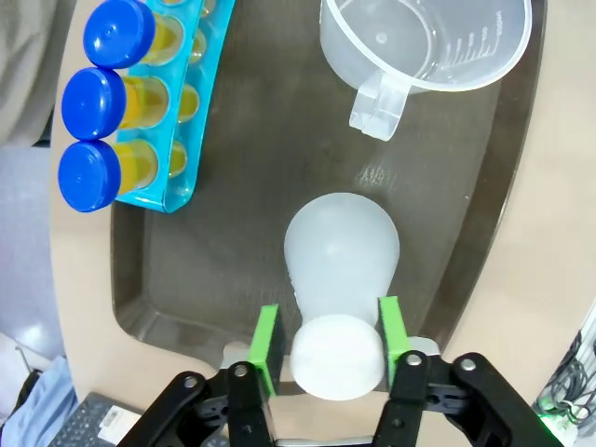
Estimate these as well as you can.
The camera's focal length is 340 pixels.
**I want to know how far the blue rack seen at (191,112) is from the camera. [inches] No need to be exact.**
The blue rack seen at (191,112) sits about 8 in away.

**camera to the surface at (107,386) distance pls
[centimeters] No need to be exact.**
Close to 33 cm.

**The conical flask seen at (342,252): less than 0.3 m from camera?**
Yes.

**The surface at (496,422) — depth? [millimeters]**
The depth is 70 mm.

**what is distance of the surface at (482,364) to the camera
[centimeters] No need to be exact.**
The depth is 9 cm.

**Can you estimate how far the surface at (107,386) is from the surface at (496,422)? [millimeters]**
approx 410 mm

